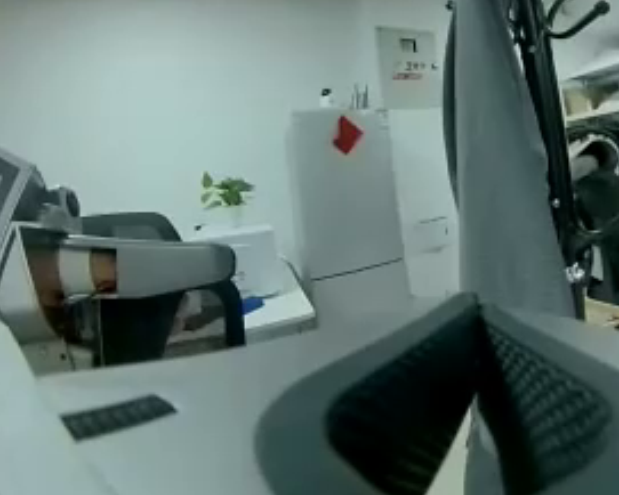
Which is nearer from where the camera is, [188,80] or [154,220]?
[154,220]

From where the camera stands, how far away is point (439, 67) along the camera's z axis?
210.7cm

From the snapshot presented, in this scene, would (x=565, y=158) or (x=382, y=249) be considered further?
(x=382, y=249)

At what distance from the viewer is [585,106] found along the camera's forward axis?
2256 mm

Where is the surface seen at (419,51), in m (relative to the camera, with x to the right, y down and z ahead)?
(0.687, -1.359, 2.066)

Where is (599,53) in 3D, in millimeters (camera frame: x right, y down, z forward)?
(3195, -2101, 2489)

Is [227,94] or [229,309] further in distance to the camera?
[227,94]

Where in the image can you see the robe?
(496, 131)

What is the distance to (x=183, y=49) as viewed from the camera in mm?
2061

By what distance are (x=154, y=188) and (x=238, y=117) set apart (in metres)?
0.661

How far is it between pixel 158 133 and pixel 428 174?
1.737 m

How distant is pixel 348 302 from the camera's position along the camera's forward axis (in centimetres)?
190.1

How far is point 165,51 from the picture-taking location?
2.053 m

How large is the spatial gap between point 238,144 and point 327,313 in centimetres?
113.2

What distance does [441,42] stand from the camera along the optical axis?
2076 mm

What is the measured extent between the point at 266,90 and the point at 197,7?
0.724 metres

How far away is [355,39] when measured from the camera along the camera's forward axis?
84.01 inches

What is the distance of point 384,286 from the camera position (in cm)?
191.8
